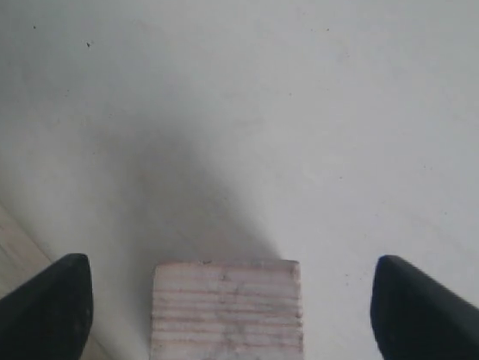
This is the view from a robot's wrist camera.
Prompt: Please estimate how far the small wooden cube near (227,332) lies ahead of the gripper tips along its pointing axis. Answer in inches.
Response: 0.3 inches forward.

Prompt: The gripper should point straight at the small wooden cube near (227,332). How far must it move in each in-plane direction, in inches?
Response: Move the gripper 0.0 inches to the left and 1.0 inches down.

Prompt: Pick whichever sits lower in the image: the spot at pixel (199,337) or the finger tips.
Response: In the image, the spot at pixel (199,337) appears lower than the finger tips.

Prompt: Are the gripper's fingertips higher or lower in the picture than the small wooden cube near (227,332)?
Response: In the picture, the gripper's fingertips appear higher than the small wooden cube near (227,332).

